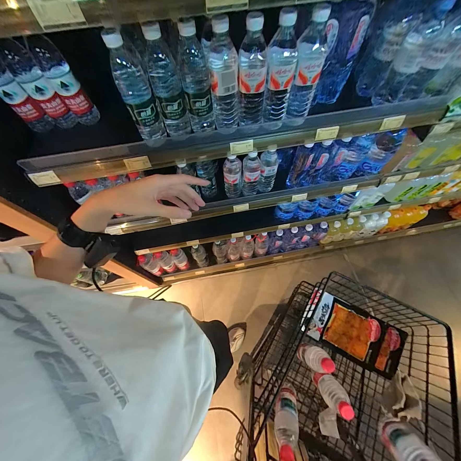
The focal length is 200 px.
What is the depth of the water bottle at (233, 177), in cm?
76.6
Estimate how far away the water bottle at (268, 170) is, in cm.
77.8
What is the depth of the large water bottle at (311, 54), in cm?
48.3
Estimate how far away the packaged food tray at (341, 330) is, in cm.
75.4
